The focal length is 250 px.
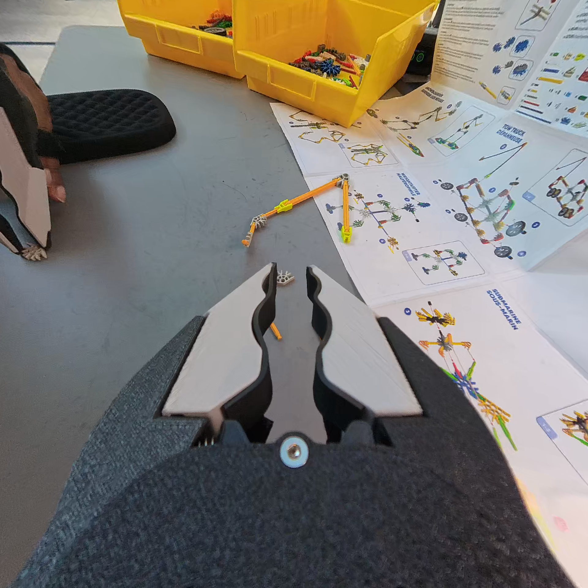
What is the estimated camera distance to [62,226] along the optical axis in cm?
23.5

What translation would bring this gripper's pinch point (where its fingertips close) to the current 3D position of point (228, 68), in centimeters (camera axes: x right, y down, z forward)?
(-10.8, -35.7, 25.3)

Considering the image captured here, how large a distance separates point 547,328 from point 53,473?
14.93 inches

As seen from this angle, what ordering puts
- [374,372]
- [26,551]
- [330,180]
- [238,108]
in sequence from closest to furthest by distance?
[374,372] → [26,551] → [330,180] → [238,108]

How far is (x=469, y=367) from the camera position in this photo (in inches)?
7.77

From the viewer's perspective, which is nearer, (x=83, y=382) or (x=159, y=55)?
(x=83, y=382)

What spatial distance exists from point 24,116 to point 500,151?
1.549 ft

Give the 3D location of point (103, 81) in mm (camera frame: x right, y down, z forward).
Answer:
(-294, -329, 381)

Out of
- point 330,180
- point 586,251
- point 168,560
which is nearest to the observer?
point 168,560

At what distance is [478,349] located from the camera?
0.675ft

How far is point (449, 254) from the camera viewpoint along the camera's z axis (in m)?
0.26

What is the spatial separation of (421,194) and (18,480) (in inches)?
16.71

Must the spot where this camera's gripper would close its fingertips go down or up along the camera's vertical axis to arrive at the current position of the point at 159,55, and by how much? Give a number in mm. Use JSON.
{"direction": "up", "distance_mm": 405}

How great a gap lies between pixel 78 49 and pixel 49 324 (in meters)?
0.54

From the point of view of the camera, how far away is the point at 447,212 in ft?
0.96

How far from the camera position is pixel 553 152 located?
0.25 meters

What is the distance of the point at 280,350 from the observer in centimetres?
19.2

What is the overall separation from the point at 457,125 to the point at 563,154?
0.16 meters

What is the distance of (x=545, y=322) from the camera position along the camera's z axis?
22.1 cm

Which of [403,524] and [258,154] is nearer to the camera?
[403,524]

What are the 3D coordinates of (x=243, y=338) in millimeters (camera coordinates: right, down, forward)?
(-17, 15, 86)

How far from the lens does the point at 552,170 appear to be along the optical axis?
25.1 centimetres

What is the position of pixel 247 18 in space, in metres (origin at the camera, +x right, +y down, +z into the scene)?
(-0.066, -0.391, 0.350)

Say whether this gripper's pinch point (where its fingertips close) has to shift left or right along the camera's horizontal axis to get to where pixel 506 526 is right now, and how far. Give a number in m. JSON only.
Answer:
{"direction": "right", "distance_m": 0.039}

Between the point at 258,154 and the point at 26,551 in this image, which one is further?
the point at 258,154

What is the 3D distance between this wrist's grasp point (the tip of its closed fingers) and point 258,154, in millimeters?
241

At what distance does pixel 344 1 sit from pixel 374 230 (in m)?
0.52
